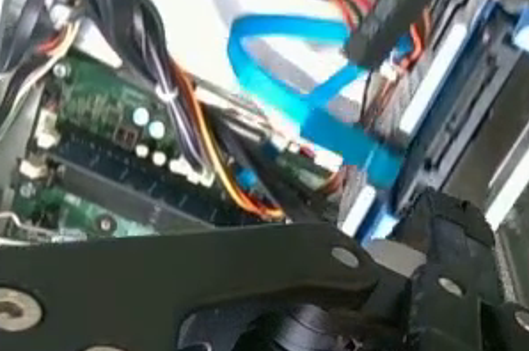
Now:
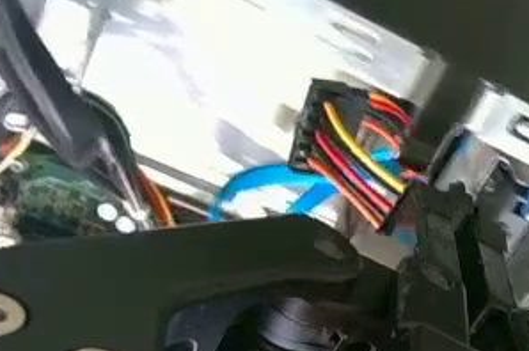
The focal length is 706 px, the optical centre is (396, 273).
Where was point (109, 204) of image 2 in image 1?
[142, 107]
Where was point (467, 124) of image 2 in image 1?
out of view
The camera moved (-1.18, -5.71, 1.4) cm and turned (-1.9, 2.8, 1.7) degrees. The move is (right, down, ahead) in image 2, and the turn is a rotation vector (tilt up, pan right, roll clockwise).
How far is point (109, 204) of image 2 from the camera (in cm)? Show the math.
Match in image 1: (142, 107)
Lens distortion: small
With the camera's turn undone = (142, 107) rotated by (1.9, -2.8, -1.7) degrees = (95, 87)
Shift in y = 87 - 204 = -117 px
Pixels from centre = 87 - 273 = -186 px
Depth = (focal length * move down - pixels from centre * move ahead) / shift = (706 * (-5.71) - (-186) * 1.4) / (-117) = (-4031.26 - (-260.4)) / (-117) = -3770.86 / (-117) = 32.2 cm
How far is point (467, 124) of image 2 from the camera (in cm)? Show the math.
Match in image 1: out of view, so can't triangulate
Estimated depth: about 15.7 cm
